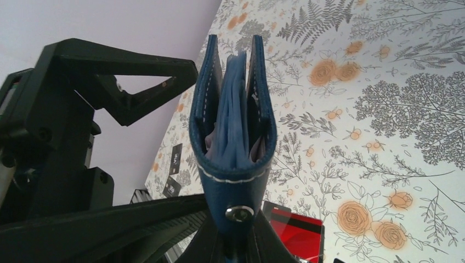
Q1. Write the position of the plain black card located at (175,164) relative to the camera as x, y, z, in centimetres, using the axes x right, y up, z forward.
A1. -16.2, -8.6, 65.2

